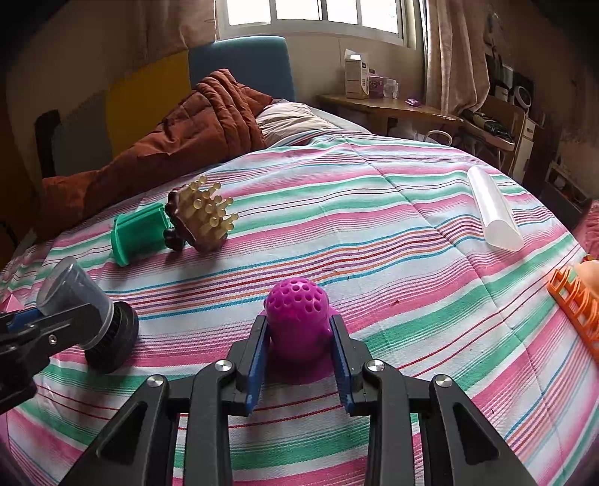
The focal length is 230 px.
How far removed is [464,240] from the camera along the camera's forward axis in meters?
0.168

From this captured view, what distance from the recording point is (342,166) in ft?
0.916

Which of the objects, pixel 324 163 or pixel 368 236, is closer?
pixel 368 236

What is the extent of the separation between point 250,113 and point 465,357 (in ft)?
1.561

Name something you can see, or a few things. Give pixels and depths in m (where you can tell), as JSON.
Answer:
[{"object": "purple perforated knob", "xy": [296, 310], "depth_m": 0.096}, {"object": "orange rack", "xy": [573, 299]}, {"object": "clear plastic tube", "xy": [494, 213]}, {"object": "jar", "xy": [82, 299]}]

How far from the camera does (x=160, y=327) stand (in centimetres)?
13.2

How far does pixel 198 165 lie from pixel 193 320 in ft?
0.879

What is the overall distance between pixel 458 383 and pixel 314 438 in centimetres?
8.2

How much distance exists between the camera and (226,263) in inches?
6.80

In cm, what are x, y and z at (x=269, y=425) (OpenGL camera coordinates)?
(-1.3, -7.9, -8.9)

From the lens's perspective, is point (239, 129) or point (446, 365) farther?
point (239, 129)

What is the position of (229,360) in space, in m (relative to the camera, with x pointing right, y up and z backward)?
(-0.026, -0.038, -0.079)

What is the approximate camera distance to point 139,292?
0.507ft

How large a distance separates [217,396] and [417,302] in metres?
0.127

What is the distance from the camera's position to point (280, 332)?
0.100 meters

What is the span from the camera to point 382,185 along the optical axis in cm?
24.3

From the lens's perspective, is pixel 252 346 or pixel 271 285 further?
pixel 271 285

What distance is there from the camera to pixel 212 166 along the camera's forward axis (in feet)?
1.042
